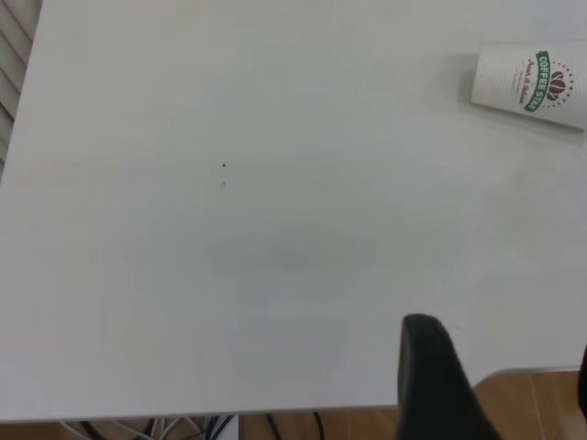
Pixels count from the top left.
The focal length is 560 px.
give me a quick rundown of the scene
A mostly empty white tabletop fills the view, with a white paper coffee cup near the top right and a couple of tiny dark specks on the surface. Dark gripper parts show at the lower right. Below the table's near edge there are some cables and a wood-coloured surface.

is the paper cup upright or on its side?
On its side

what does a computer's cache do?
It keeps frequently used data close at hand so it can be fetched faster.

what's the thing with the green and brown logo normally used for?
Holding coffee or other drinks

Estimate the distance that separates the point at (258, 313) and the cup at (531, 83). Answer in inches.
12.8 inches

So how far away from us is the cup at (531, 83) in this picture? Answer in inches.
20.4 inches

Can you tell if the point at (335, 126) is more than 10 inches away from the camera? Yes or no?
yes

